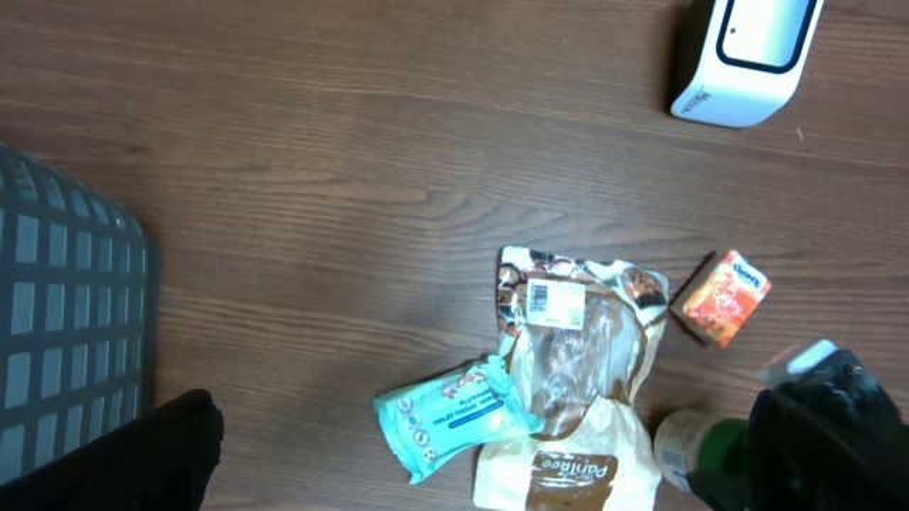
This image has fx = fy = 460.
1. In this image, is the white barcode label at 554,297 narrower than 0.02 m? (yes/no)
no
2. Which has the lower depth value, the grey plastic basket or the white boxy barcode scanner?
It looks like the grey plastic basket is nearer.
3. How much is the width of the orange box? Give it in m. Round it.
0.05 m
4. What is the longest dimension of the orange box? Give it in m. Round it.
0.08 m or so.
